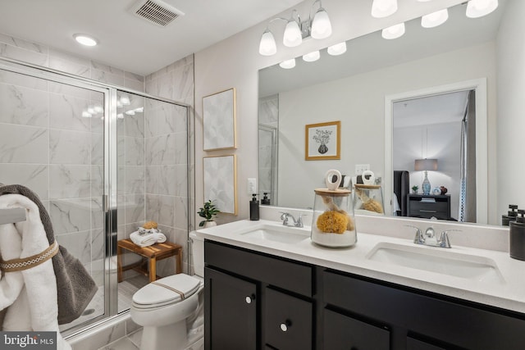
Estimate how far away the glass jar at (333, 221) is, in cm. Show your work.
Endpoints: (338, 188), (338, 248)
Actual size ≈ 27.4 cm
Size in pixels = 248 - 188 = 60 px
Focal length ≈ 260 px
Depth = focal length × actual size / size in pixels = 260 × 27.4 / 60 = 118.7 cm
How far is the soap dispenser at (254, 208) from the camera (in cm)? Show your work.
Endpoints: (254, 193), (254, 220)
Actual size ≈ 19.5 cm
Size in pixels = 220 - 193 = 27 px
Depth = focal length × actual size / size in pixels = 260 × 19.5 / 27 = 187.8 cm
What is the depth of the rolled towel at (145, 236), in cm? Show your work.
Endpoints: (129, 237), (166, 237)
Actual size ≈ 32.1 cm
Size in pixels = 166 - 129 = 37 px
Depth = focal length × actual size / size in pixels = 260 × 32.1 / 37 = 225.6 cm
